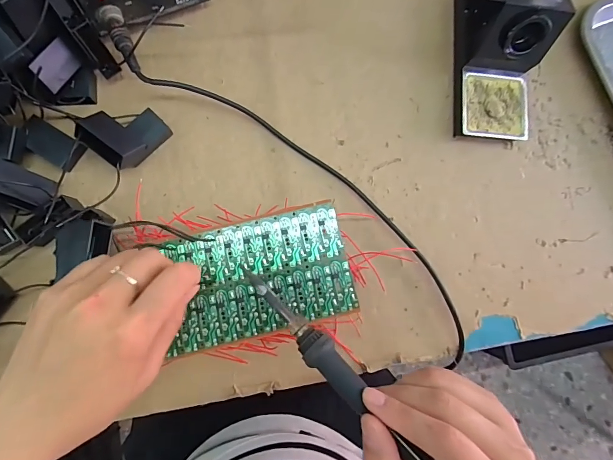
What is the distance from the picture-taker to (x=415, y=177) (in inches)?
14.60

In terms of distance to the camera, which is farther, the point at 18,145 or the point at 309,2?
the point at 309,2

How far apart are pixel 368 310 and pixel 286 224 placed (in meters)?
0.128

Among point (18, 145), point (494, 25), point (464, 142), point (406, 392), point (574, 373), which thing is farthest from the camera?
point (574, 373)

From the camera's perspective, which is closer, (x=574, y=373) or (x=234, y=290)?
(x=234, y=290)

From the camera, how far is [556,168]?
0.400m

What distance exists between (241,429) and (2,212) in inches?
12.44

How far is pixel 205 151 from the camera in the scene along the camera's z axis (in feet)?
1.092

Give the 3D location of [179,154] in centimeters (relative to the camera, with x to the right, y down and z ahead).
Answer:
(-12.4, -7.3, 32.9)

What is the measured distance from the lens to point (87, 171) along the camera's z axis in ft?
1.016

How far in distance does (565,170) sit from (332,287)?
0.299 meters

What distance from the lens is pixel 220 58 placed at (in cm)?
34.3

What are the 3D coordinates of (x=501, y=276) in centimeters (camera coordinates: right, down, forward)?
(19.6, 4.6, 38.2)

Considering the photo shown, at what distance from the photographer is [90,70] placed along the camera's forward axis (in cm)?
30.6

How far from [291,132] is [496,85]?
21.7cm

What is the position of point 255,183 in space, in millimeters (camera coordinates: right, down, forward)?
(-51, -46, 340)

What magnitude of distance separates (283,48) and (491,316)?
0.342 meters

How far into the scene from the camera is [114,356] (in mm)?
184

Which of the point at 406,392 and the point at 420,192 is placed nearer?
the point at 406,392

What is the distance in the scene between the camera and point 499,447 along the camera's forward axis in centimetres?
20.6

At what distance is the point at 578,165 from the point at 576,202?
0.137 feet

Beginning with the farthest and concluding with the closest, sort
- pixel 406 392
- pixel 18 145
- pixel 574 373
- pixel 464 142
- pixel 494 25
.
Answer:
1. pixel 574 373
2. pixel 464 142
3. pixel 494 25
4. pixel 18 145
5. pixel 406 392

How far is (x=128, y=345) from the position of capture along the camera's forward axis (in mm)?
188
